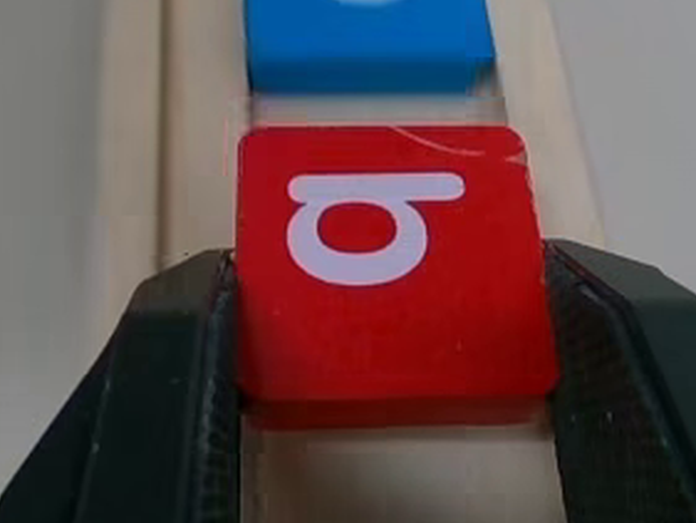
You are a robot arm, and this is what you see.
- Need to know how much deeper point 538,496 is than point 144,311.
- 2.2 centimeters.
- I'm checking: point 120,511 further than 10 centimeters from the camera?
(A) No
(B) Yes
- (A) No
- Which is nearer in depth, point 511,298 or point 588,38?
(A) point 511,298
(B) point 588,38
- (A) point 511,298
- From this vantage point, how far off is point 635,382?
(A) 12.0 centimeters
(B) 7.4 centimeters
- (B) 7.4 centimeters
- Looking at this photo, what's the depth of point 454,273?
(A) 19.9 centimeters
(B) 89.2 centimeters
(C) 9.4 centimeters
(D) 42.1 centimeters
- (C) 9.4 centimeters
